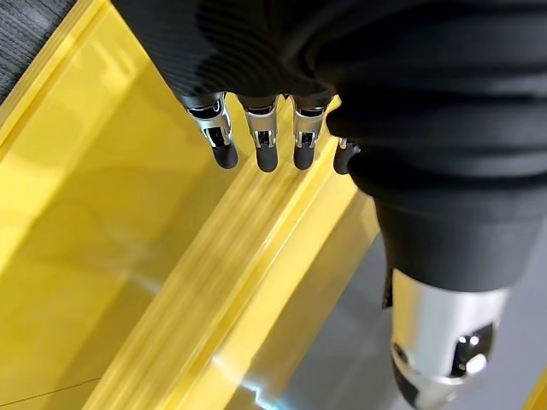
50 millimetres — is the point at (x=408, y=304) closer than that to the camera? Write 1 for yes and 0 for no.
0
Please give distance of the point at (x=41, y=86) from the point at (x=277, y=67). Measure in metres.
0.350 metres
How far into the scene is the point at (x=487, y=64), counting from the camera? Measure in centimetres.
4.2 centimetres
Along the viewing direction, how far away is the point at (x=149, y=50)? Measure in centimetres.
8.0 centimetres
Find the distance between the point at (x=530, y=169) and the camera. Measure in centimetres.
4.9 centimetres
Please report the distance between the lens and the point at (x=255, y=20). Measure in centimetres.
6.2 centimetres
